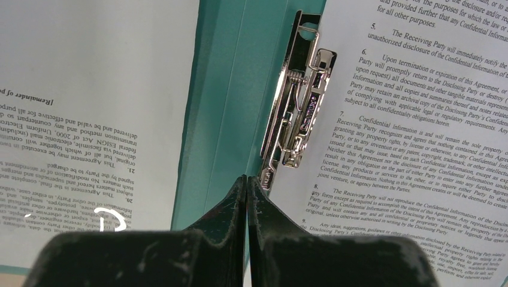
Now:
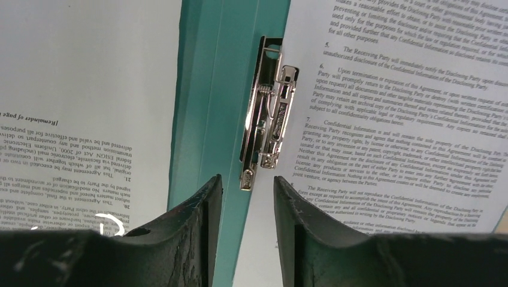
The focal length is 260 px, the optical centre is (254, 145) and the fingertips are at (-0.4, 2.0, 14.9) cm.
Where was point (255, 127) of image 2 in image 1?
[281, 119]
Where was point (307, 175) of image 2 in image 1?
[334, 177]
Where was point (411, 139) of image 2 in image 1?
[455, 143]
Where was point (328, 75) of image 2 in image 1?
[370, 62]
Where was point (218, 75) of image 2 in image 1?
[241, 56]
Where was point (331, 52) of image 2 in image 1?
[377, 35]
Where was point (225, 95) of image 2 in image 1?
[248, 80]
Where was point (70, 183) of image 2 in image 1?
[66, 171]
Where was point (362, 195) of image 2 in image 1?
[391, 202]
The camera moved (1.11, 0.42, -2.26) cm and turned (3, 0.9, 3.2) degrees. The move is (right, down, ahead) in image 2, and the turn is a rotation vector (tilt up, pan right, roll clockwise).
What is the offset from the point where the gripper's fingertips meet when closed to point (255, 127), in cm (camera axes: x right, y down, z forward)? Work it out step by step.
Same point in image 1: (281, 119)
Lens distortion: small
Without the rotation = (281, 119) rotated by (-3, -0.9, -3.2) degrees = (276, 131)
Shift in x = 276 - 255 = 21 px
Pixels from centre = 276 - 254 = 22 px
Depth = (focal length × move right - pixels from centre × move ahead) / shift = (260 × 1.11 - 22 × (-2.26)) / 21 = (288.6 - (-49.72)) / 21 = 338.32 / 21 = 16.1 cm
Right of the camera = (x - centre x) × depth / focal length = (255 - 254) × 16.1 / 260 = 0.1 cm
Down from the camera = (y - centre y) × depth / focal length = (127 - 145) × 16.1 / 260 = -1.1 cm
From the fingertips = (right, down, depth) - fingertips = (0.1, -1.1, 16.1) - (-0.4, 2.0, 14.9) = (0.5, -3.1, 1.2) cm
Between the fingers? no
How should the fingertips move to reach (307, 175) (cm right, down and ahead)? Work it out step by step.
Same point in image 1: (334, 177)
Lens distortion: small
Without the rotation = (334, 177) rotated by (-3, -0.9, -3.2) degrees = (332, 186)
Shift in x = 332 - 307 = 25 px
Pixels from centre = 332 - 254 = 78 px
Depth = (focal length × move right - pixels from centre × move ahead) / shift = (260 × 1.11 - 78 × (-2.26)) / 25 = (288.6 - (-176.28)) / 25 = 464.88 / 25 = 18.6 cm
Right of the camera = (x - centre x) × depth / focal length = (307 - 254) × 18.6 / 260 = 3.8 cm
Down from the camera = (y - centre y) × depth / focal length = (175 - 145) × 18.6 / 260 = 2.1 cm
From the fingertips = (right, down, depth) - fingertips = (3.8, 2.1, 18.6) - (-0.4, 2.0, 14.9) = (4.2, 0.1, 3.7) cm
Between the fingers? no
